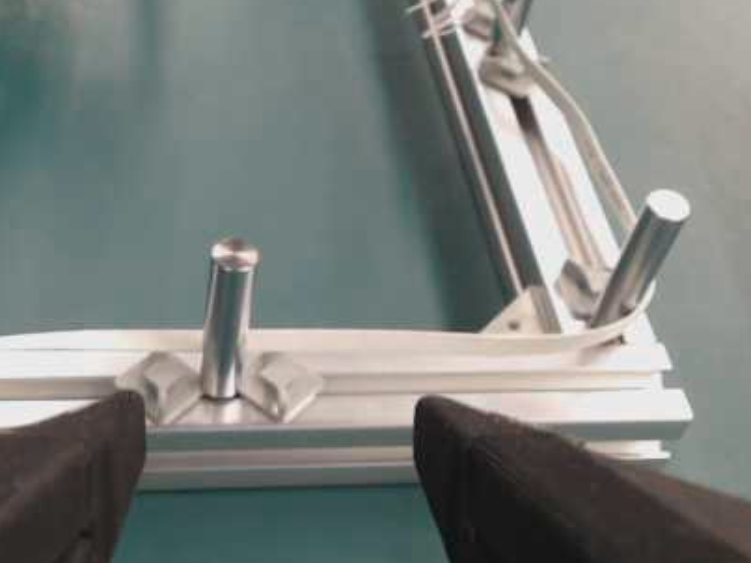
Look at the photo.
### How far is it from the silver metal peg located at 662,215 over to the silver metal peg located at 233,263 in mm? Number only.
118

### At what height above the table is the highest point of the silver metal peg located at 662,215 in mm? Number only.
80

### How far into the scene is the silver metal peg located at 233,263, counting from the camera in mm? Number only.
291

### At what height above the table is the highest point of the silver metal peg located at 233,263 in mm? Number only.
79

